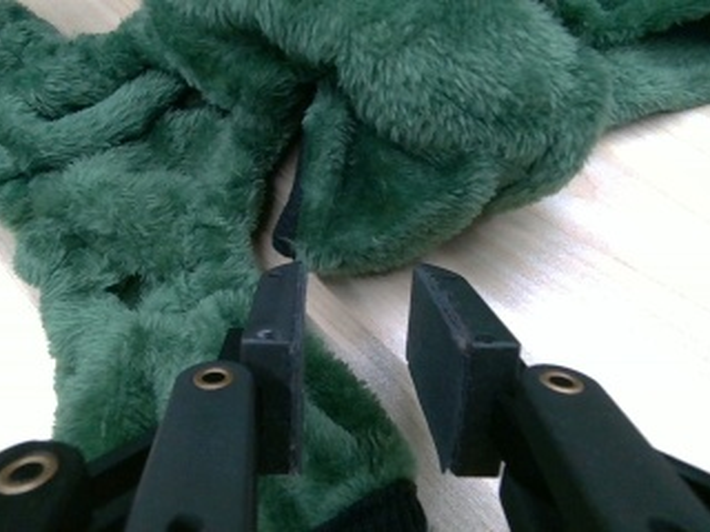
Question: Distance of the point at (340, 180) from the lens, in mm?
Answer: 127 millimetres.

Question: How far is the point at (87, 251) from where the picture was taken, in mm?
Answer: 112 millimetres.

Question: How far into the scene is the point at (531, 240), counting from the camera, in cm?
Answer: 13.8 centimetres.

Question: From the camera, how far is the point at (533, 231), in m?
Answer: 0.139 metres.

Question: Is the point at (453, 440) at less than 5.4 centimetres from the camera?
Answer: No.

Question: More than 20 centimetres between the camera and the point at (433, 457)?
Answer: No.

